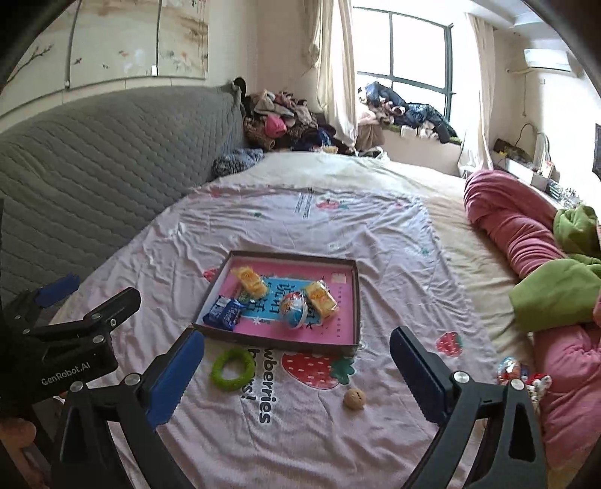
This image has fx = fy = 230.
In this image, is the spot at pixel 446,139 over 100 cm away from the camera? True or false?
true

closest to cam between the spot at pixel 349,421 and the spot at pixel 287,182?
It's the spot at pixel 349,421.

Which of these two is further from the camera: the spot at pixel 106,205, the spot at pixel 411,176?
The spot at pixel 411,176 is further.

